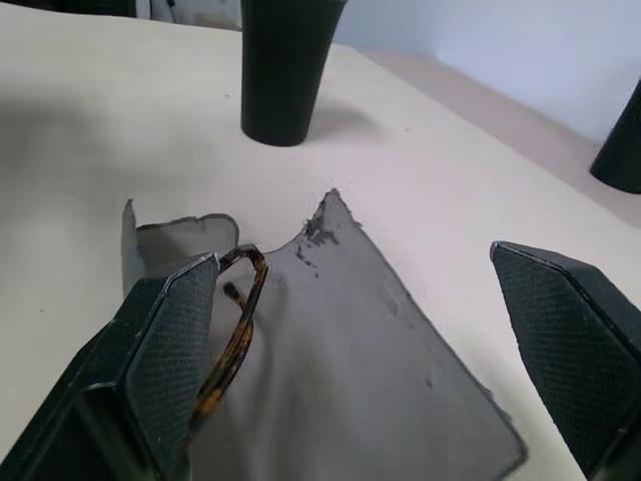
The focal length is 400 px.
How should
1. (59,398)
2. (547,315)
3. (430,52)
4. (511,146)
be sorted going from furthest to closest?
1. (430,52)
2. (511,146)
3. (547,315)
4. (59,398)

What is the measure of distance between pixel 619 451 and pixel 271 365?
12.3 cm

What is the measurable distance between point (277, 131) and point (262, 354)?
214mm

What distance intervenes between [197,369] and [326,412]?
83 mm

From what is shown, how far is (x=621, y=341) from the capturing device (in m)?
0.061

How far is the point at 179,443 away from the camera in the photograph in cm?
7.2

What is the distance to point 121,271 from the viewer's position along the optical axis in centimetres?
18.4

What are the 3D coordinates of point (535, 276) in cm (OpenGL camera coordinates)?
(4.6, -0.8, -8.3)

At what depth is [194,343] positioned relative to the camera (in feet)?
0.272

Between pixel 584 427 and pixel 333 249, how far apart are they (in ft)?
0.484

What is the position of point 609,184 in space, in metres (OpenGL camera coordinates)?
(0.322, 0.062, -0.433)

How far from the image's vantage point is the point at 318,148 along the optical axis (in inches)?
13.62

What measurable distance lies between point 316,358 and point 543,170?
0.369m

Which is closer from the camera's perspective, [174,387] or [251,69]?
[174,387]

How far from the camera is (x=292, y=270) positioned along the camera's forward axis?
0.664ft

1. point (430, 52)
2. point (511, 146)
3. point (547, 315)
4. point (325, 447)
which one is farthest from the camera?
point (430, 52)

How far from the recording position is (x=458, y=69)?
74.7cm

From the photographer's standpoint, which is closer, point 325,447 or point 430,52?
point 325,447

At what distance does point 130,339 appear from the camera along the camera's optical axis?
0.062 metres

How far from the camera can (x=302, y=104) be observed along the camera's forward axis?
12.85 inches

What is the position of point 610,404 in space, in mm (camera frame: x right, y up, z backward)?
(46, -26, -62)

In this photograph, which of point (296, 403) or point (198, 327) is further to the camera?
point (296, 403)
